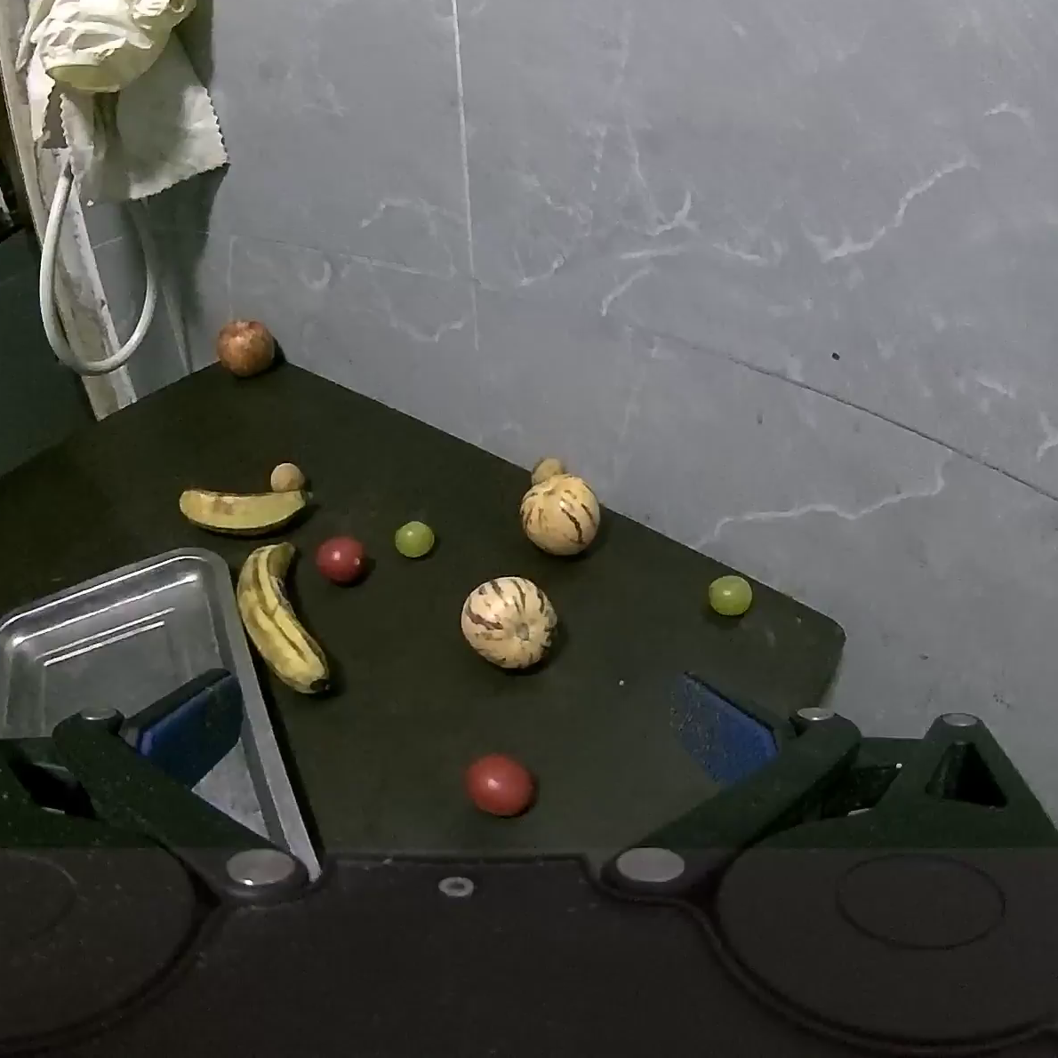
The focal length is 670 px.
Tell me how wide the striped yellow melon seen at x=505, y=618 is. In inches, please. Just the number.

2.1

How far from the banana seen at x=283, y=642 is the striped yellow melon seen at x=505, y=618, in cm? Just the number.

12.6

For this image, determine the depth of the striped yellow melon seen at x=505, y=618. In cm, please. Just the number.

35.4

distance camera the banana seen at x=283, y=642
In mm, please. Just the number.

364

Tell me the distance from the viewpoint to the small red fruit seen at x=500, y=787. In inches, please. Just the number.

11.7

